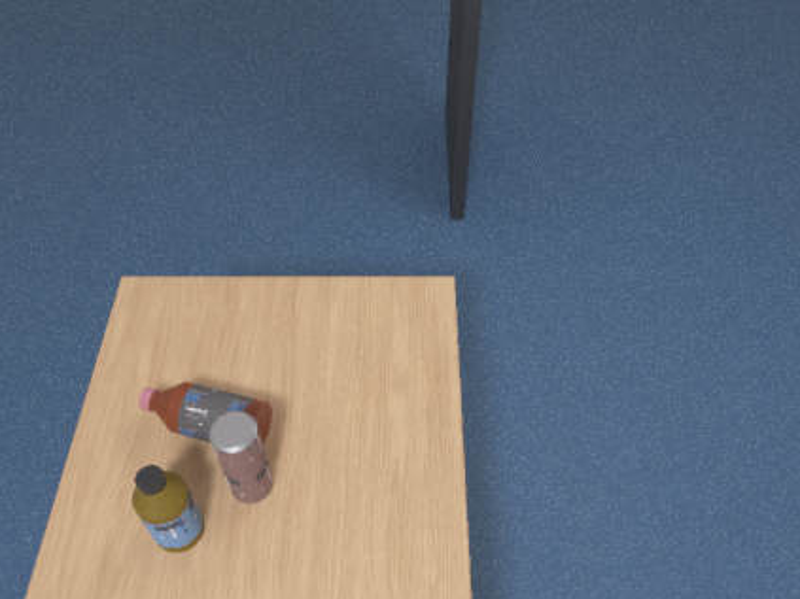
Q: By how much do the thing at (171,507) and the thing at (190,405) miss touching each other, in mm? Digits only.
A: 77
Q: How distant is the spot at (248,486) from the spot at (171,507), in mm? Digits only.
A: 99
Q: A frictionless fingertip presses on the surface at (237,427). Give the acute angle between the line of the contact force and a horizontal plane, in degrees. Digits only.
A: 90
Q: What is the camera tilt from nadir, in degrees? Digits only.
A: 41
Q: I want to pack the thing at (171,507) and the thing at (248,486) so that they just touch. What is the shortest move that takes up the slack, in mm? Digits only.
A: 42
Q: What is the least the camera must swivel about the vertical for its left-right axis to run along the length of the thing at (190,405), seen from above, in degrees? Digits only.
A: 16
